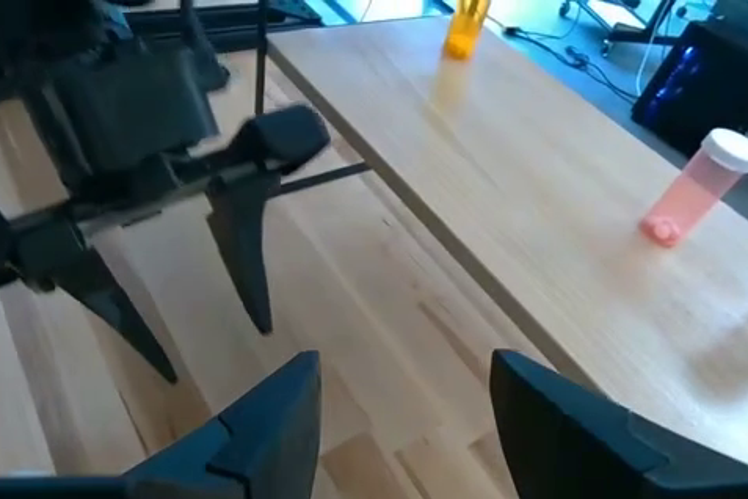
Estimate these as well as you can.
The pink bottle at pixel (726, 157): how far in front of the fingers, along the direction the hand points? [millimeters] Roughly 151 mm.
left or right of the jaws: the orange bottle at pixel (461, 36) The answer is right.
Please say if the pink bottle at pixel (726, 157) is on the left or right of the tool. Right, no doubt.
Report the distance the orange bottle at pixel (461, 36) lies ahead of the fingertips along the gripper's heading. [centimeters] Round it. Roughly 32 cm.
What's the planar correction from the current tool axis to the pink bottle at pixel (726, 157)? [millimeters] Move 161 mm right and 28 mm up.
